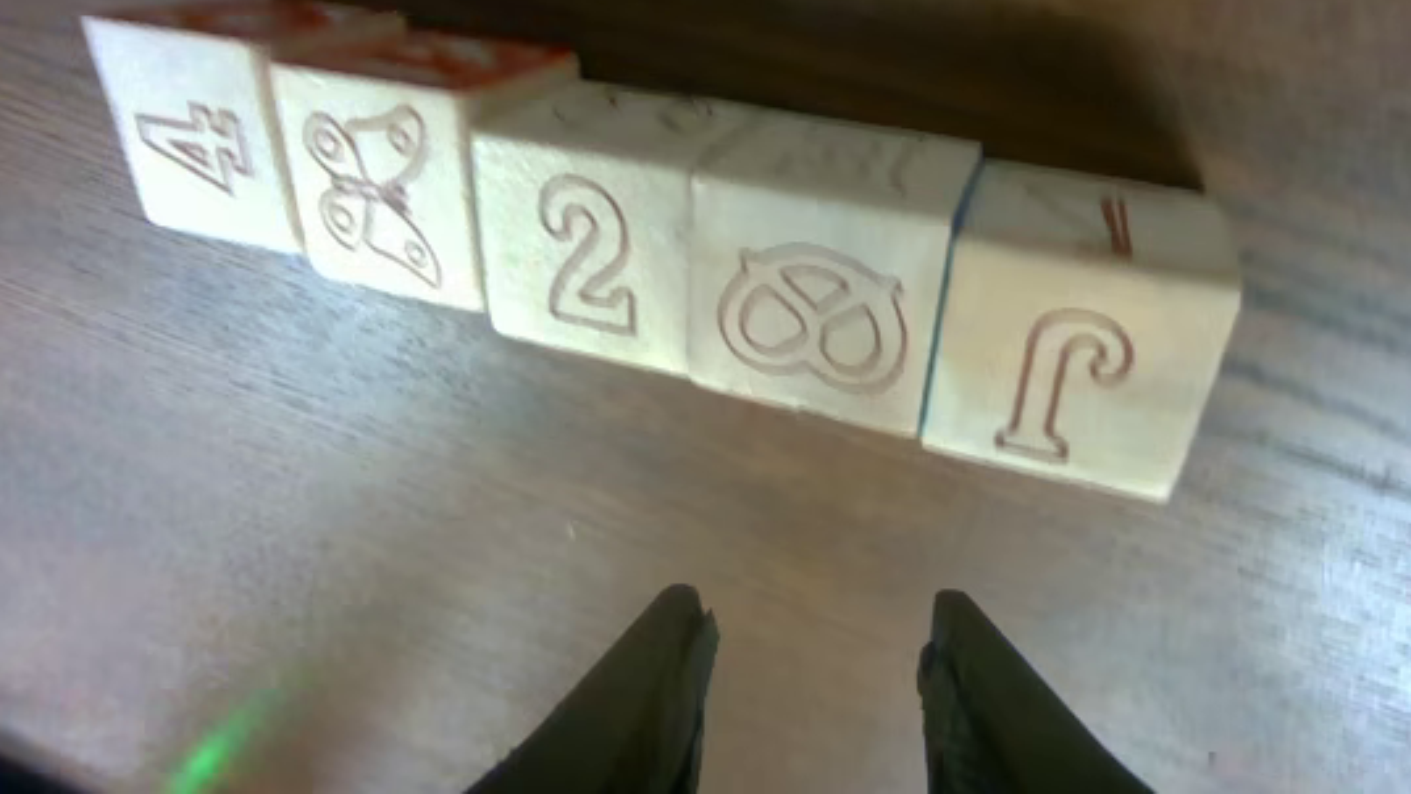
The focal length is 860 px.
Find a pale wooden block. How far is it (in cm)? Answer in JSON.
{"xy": [1094, 293], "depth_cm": 9.1}
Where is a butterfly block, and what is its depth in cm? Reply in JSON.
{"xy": [382, 101], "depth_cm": 10.8}
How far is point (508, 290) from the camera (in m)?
0.116
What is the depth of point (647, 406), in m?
0.158
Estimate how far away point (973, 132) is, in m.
0.119
